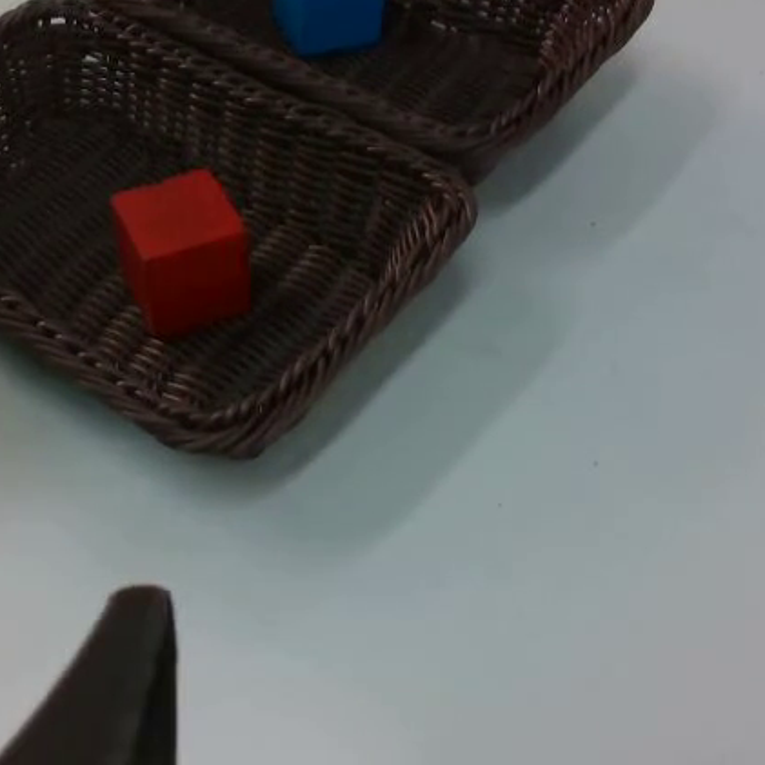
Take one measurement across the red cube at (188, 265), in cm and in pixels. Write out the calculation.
Physical size ≈ 6.8 cm
Opposite edges: (163, 181), (206, 324)
Size in pixels = √((206 - 163)² + (324 - 181)²) = 149 px
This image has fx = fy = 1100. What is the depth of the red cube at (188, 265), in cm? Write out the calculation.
Distance from the camera = focal length · physical size / size in pixels = 1100 · 6.8 / 149 = 50.2 cm
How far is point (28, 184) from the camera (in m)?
0.59
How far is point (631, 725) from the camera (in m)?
0.39
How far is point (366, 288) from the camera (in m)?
0.52
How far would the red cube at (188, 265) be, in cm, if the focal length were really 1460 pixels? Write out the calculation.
Distance from the camera = focal length · physical size / size in pixels = 1460 · 6.8 / 149 = 66.6 cm
